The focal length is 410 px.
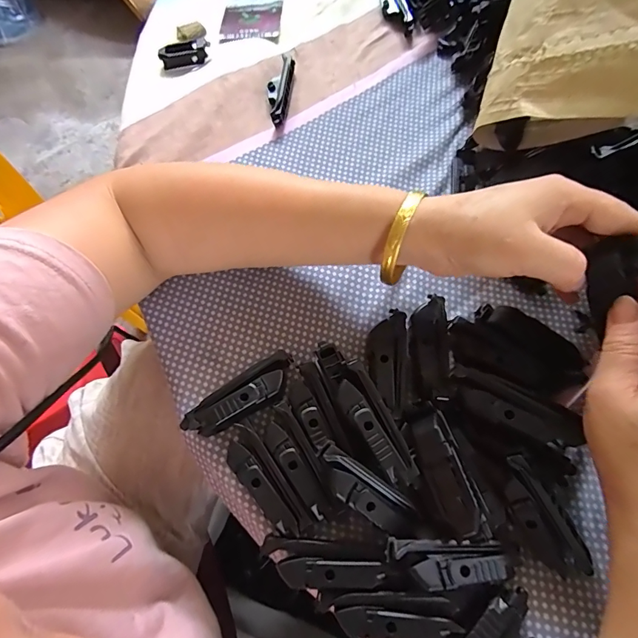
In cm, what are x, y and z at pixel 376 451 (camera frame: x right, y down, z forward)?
(3.2, 7.4, 23.1)

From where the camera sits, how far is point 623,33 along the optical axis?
9.12 inches

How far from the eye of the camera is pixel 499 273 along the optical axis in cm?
21.6

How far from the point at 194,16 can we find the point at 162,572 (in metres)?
0.505

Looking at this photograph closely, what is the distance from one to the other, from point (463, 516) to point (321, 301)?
165mm

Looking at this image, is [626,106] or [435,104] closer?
[626,106]

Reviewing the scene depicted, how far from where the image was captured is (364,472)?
0.228 metres

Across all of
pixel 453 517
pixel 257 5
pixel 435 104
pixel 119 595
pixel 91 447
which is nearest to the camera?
pixel 453 517

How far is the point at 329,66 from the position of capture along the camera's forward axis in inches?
15.84

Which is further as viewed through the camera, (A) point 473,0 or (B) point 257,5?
(B) point 257,5

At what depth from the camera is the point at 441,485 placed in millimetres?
224

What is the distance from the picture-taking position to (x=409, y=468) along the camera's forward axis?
231 millimetres

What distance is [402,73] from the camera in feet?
1.304

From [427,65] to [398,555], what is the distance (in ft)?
1.382

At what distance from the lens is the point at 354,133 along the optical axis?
374 millimetres

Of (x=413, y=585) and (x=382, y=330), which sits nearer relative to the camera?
(x=413, y=585)

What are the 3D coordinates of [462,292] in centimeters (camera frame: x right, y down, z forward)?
(10.8, -2.0, 31.1)

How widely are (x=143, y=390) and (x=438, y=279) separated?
0.249m

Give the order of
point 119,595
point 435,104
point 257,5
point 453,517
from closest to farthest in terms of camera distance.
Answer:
point 453,517, point 119,595, point 435,104, point 257,5

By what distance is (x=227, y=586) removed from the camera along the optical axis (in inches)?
29.31

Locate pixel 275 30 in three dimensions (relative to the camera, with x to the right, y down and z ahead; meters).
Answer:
(-0.044, -0.286, 0.408)

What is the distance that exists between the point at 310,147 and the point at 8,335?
27.3 cm

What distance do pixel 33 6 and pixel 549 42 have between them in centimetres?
227.3
